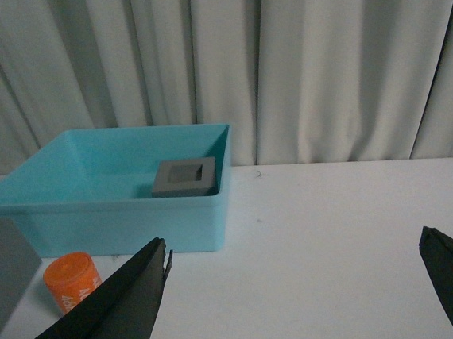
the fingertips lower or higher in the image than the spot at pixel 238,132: lower
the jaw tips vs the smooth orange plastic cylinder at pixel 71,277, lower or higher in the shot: higher
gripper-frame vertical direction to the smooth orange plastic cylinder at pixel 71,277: down
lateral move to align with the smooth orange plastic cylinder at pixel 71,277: left 19.3 cm
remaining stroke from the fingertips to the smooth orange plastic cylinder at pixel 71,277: 14.3 cm
